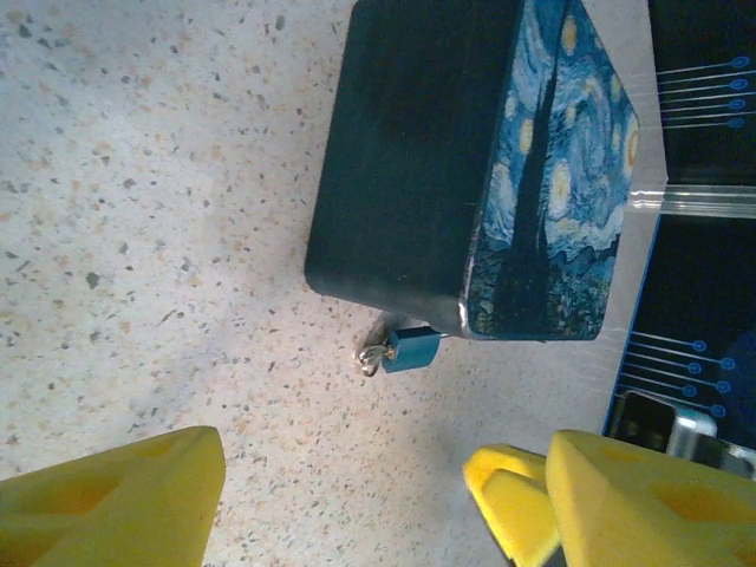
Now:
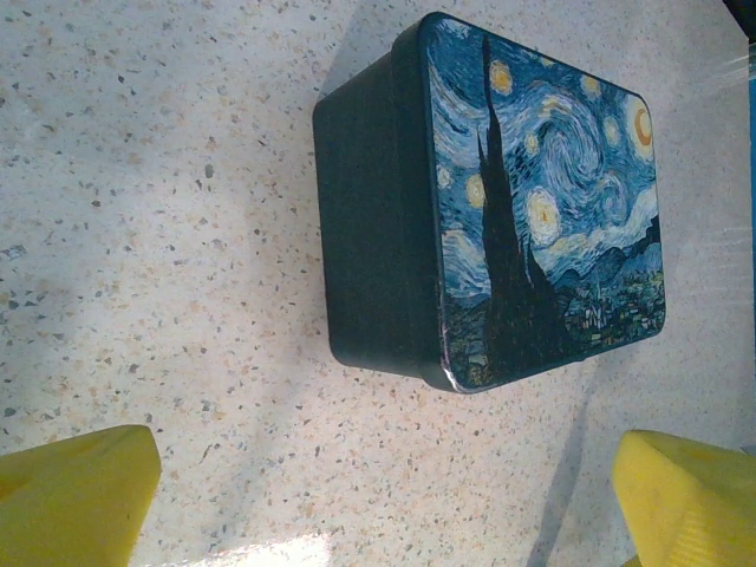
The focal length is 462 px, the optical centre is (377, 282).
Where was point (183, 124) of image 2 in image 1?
out of view
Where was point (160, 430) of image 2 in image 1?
[129, 268]
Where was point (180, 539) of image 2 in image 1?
[103, 404]
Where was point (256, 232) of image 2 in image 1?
[293, 113]
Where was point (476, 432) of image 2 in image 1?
[404, 412]
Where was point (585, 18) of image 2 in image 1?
hidden
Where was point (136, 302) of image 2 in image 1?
[157, 115]
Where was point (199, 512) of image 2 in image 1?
[135, 381]
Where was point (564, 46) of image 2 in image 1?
hidden
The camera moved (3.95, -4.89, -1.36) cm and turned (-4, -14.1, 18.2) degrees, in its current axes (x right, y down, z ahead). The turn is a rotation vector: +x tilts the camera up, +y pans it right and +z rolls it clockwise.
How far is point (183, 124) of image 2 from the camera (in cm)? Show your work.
In image 1: out of view, so can't triangulate
Depth by eye ≈ 17.3 cm
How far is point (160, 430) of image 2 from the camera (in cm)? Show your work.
In image 1: (129, 268)
Lens distortion: small
Without the rotation = (129, 268) rotated by (4, 14.1, -18.2) degrees = (262, 293)
Disparity in y = 293 - 430 = -137 px
Pixels from centre = 293 - 282 = 11 px
Depth = (focal length × move down - pixels from centre × move ahead) / disparity = (462 × (-4.89) - 11 × (-1.36)) / (-137) = (-2259.18 - (-14.96)) / (-137) = -2244.22 / (-137) = 16.4 cm
